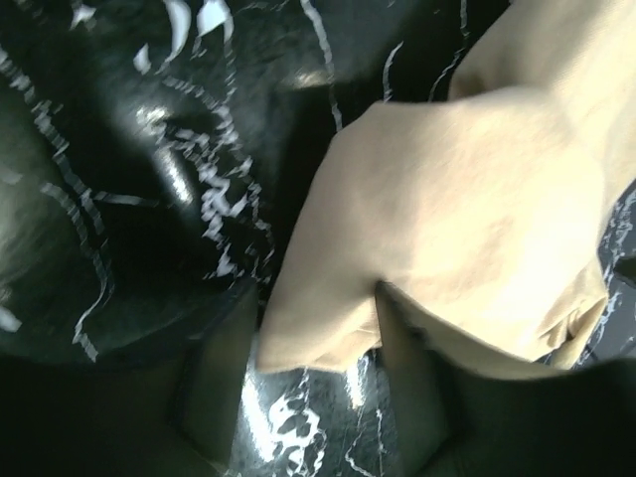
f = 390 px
Question: Depth reading at the tan shirt at (x=466, y=199)?
A: 21 cm B: 13 cm C: 57 cm D: 35 cm
Answer: B

Question: Guess how far the spot at pixel (x=566, y=219) is from the lens.
A: 15 cm B: 24 cm
Answer: A

Question: Between the tan shirt at (x=466, y=199) and the spot at pixel (x=335, y=224), how far is it?
A: 1 cm B: 4 cm C: 2 cm D: 3 cm
Answer: B

Question: what is distance between the spot at pixel (x=347, y=199) and the spot at pixel (x=227, y=415)
A: 8 cm B: 69 cm C: 33 cm D: 16 cm
Answer: A

Question: Depth estimate for the spot at pixel (x=232, y=248), please.
A: 14 cm B: 6 cm C: 1 cm D: 3 cm
Answer: A

Question: What distance separates the spot at pixel (x=237, y=135) from the spot at pixel (x=48, y=349)?
A: 17 cm B: 9 cm
Answer: B

Question: In terms of distance from the camera, by what margin does the spot at pixel (x=335, y=224) exceed the spot at pixel (x=227, y=415)?
A: 2 cm B: 1 cm
Answer: A

Question: Looking at this photo, what's the depth of the spot at pixel (x=48, y=349)?
A: 19 cm B: 12 cm C: 30 cm
Answer: B

